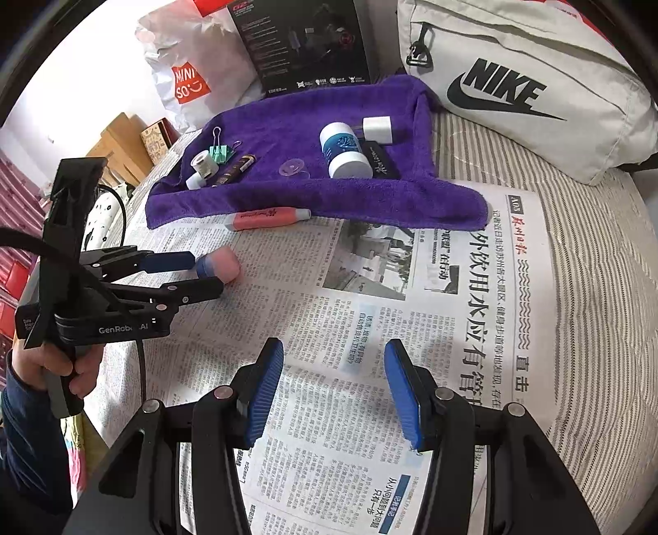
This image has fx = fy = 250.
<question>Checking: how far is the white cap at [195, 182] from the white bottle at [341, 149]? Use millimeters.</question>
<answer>Around 196 mm, point to point.</answer>
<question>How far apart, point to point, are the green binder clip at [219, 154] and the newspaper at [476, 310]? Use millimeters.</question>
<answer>Looks like 348 mm.</answer>
